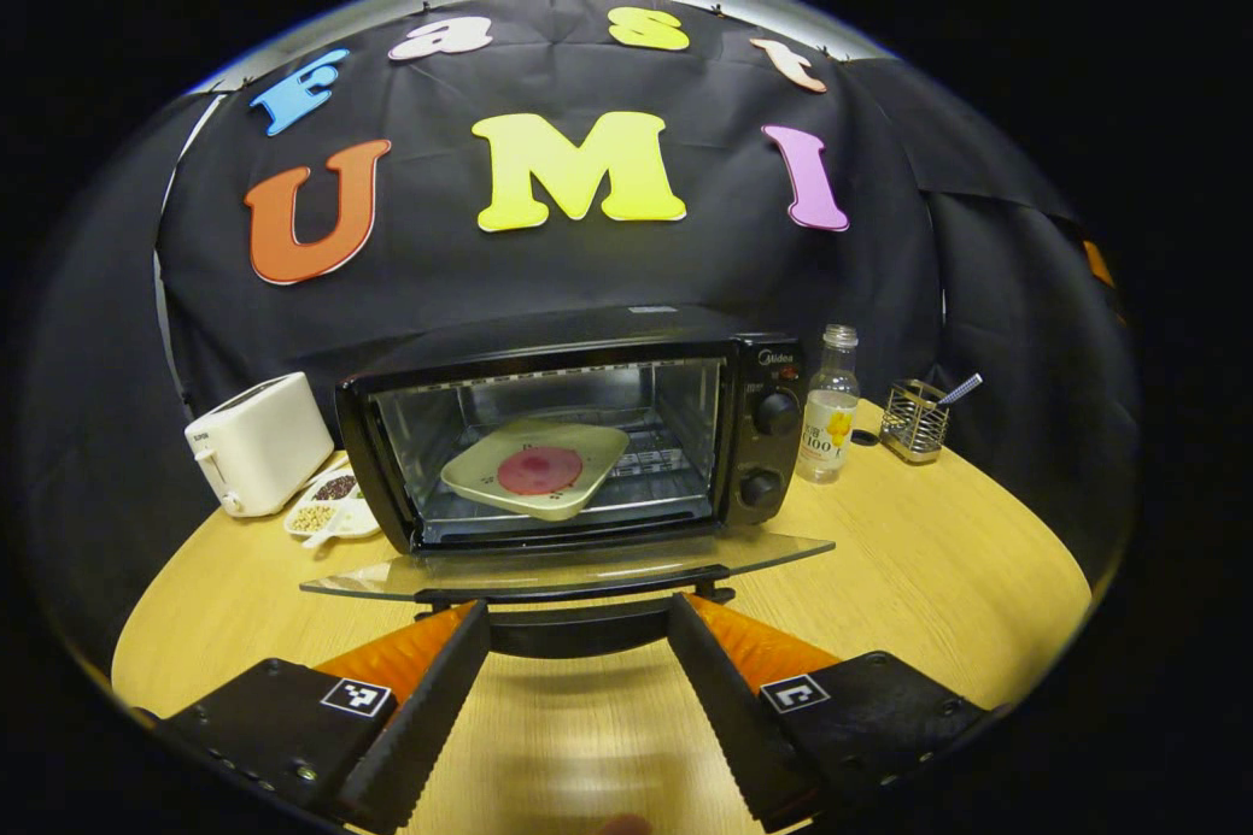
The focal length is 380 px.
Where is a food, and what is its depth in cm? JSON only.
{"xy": [540, 471], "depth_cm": 33.0}
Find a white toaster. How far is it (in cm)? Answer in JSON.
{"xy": [262, 444], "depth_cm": 35.6}
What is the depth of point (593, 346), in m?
0.226
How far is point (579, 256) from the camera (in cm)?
52.1
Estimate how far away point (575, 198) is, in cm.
47.9
